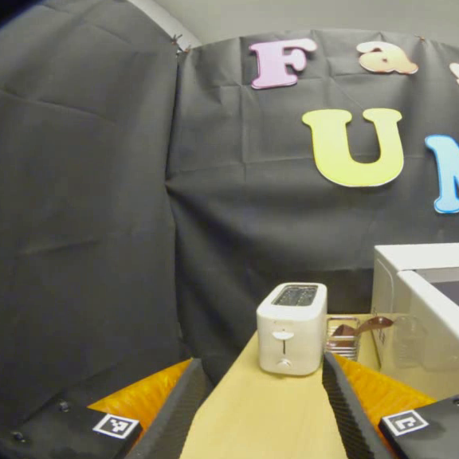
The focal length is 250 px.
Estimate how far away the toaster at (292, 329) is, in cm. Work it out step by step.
Actual span ~ 14.0 cm
Edges: (256, 329), (327, 329)
Span in pixels = 327 - 256 = 71 px
Depth = focal length * actual span / span in pixels = 250 * 14.0 / 71 = 49.3 cm
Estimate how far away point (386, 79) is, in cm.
70.5
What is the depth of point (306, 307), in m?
0.480
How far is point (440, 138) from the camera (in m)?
0.671
